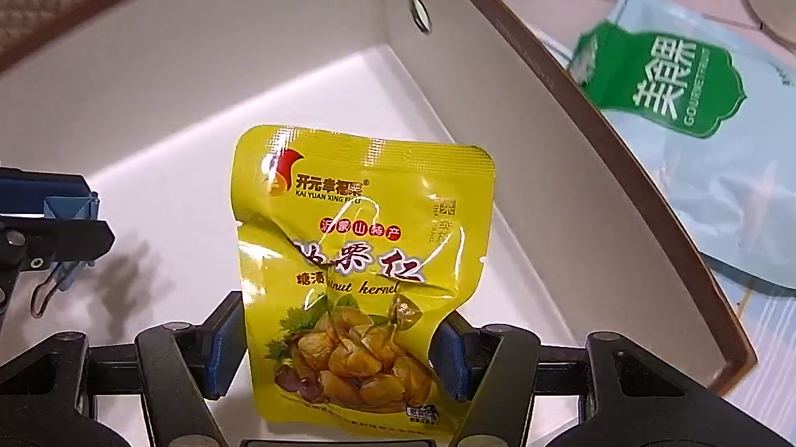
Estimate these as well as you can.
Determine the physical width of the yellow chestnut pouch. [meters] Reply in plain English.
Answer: Edge to edge, the yellow chestnut pouch spans 0.063 m.
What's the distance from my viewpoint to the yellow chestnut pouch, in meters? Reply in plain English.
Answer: From where the picture was taken, the yellow chestnut pouch is about 0.131 m away.
